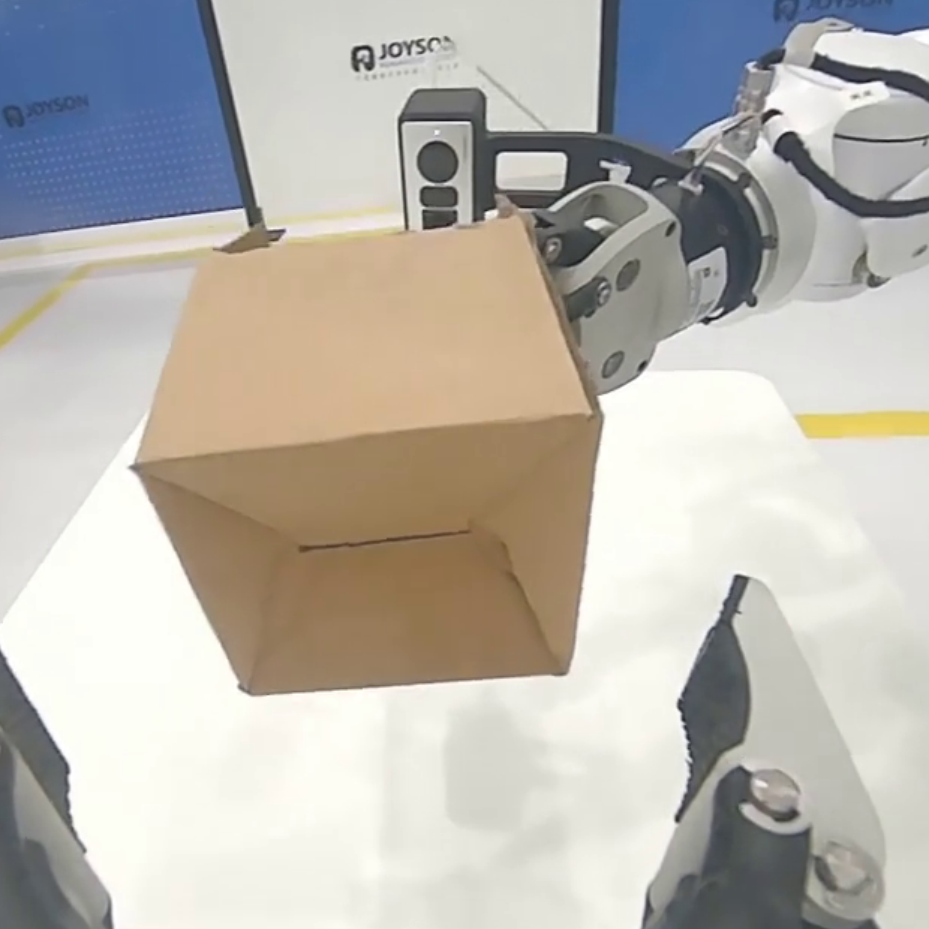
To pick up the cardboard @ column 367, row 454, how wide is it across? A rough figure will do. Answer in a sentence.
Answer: It measures about 8 centimetres.
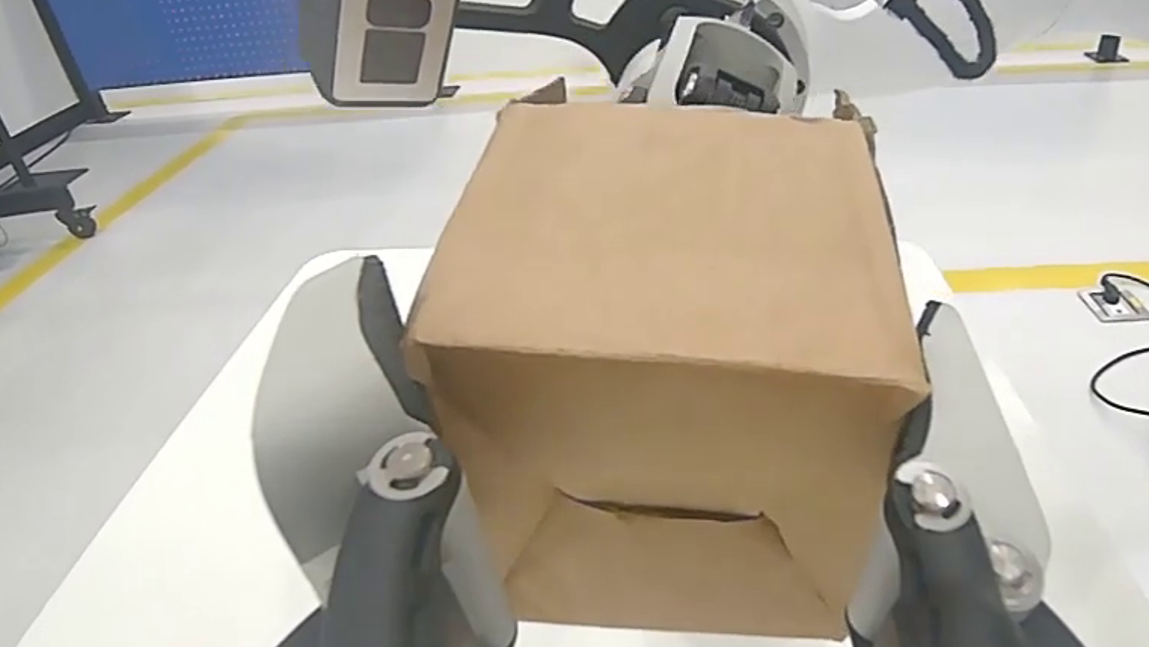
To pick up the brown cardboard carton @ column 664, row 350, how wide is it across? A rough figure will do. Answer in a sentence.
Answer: It measures about 7 centimetres.
